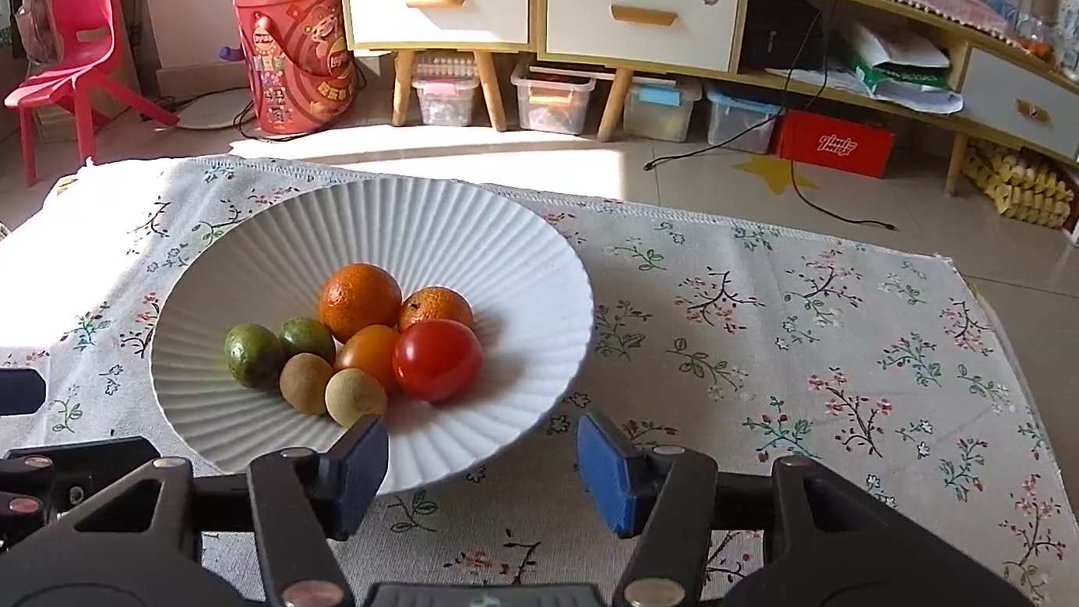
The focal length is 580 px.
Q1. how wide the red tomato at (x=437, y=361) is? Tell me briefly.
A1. Probably around 3.7 cm.

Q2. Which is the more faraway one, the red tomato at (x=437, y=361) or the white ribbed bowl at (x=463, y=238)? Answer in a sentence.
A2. The white ribbed bowl lies farther out.

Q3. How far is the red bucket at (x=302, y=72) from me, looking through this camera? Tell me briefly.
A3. Depth: 116.0 cm.

